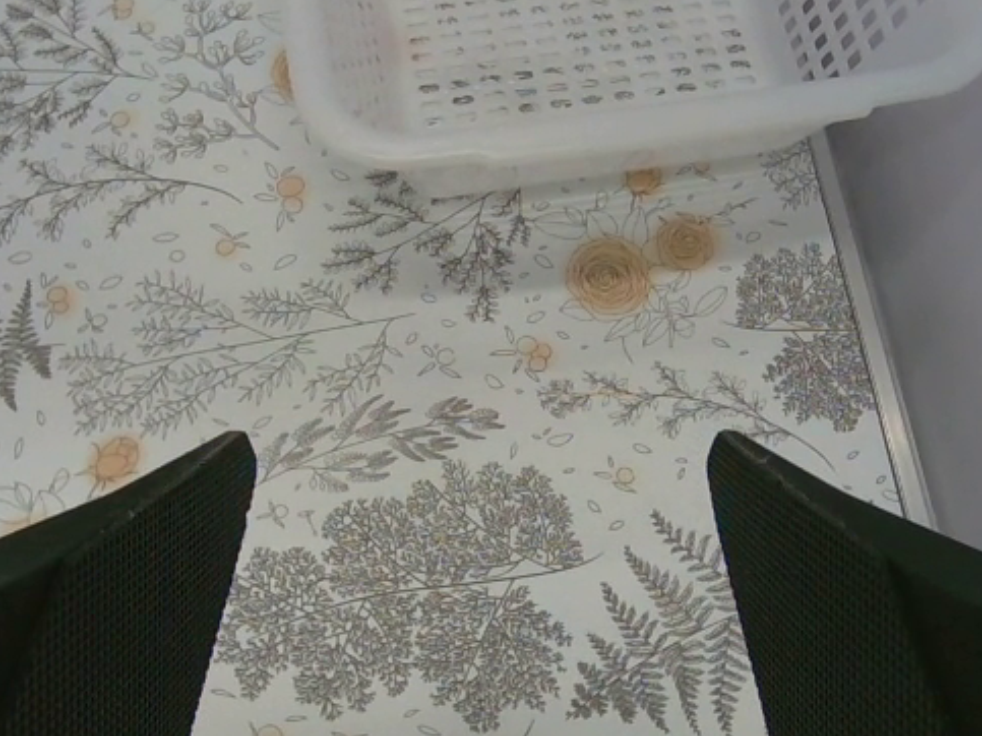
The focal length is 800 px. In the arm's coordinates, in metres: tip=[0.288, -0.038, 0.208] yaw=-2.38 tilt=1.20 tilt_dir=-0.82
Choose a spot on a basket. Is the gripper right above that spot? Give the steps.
Basket: pixel (515, 17)
Going straight down, the gripper lands at: (473, 544)
Error right in the picture ≈ 0.020 m
Error up in the picture ≈ 0.266 m
Picture right, in the arm's axes = (cos(yaw), sin(yaw)) = (cos(-2.38), sin(-2.38)) = (-0.724, -0.690)
Picture up, in the arm's axes = (-sin(yaw), cos(yaw)) = (0.690, -0.724)
Move = error right · picture right + error up · picture up = 0.020 · (-0.724, -0.690) + 0.266 · (0.690, -0.724) = (0.169, -0.206) m
Goal = tip + move = (0.288, -0.038) + (0.169, -0.206) = (0.457, -0.244) m
Distance to move = √(0.169² + (-0.206)²) = 0.266 m
Lined up (within 0.02 m)? 0.266 ≥ 0.02, so no
